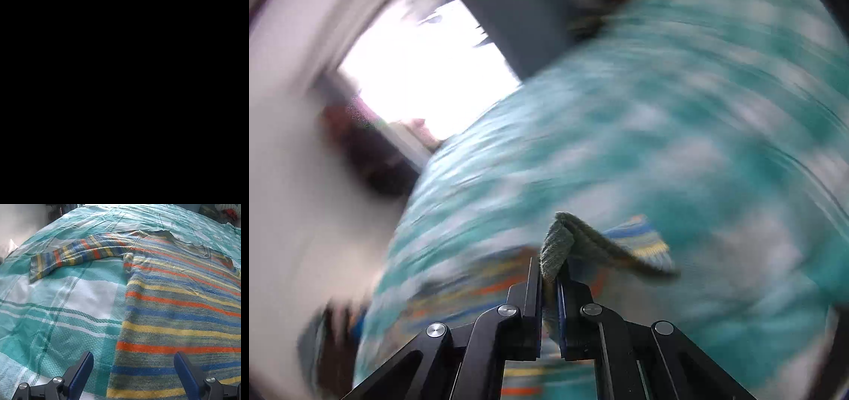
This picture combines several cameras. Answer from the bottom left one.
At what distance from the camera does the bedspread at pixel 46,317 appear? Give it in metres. About 0.166 m
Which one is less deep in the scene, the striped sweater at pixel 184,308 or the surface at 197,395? The surface at 197,395
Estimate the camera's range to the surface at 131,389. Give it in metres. About 0.111 m
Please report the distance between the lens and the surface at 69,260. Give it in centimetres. About 25.7 cm
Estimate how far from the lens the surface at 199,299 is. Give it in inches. About 8.0 in
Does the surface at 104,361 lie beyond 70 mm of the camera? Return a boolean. True
